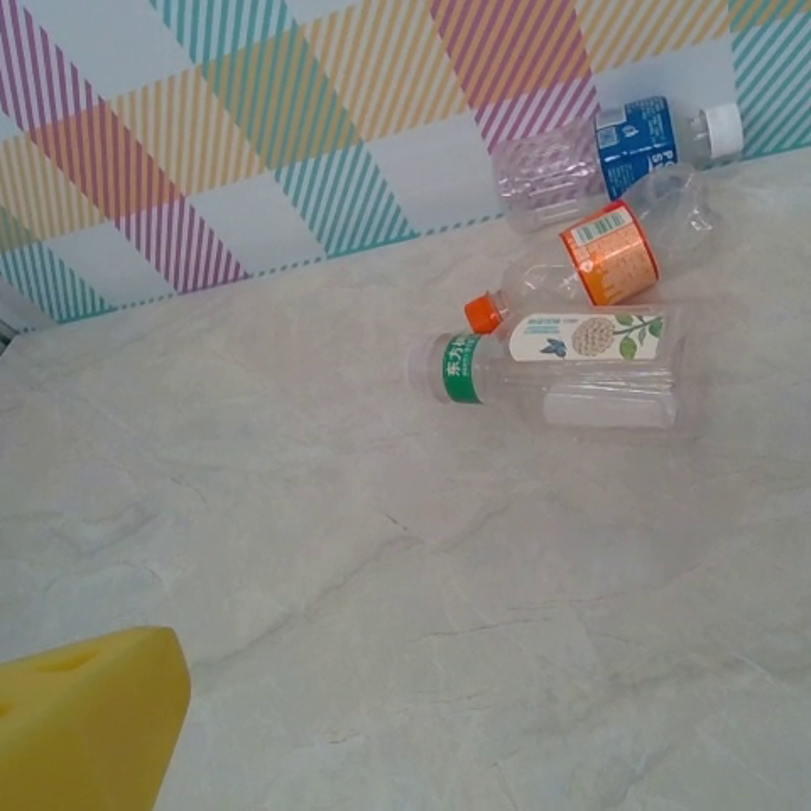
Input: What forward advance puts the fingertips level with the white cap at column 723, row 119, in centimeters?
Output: 38.5 cm
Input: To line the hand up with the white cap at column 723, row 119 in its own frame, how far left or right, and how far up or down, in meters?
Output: right 0.135 m and up 0.052 m
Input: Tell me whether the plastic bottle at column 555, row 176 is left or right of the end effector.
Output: right
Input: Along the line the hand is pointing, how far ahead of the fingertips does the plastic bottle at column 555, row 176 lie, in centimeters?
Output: 43.0 cm
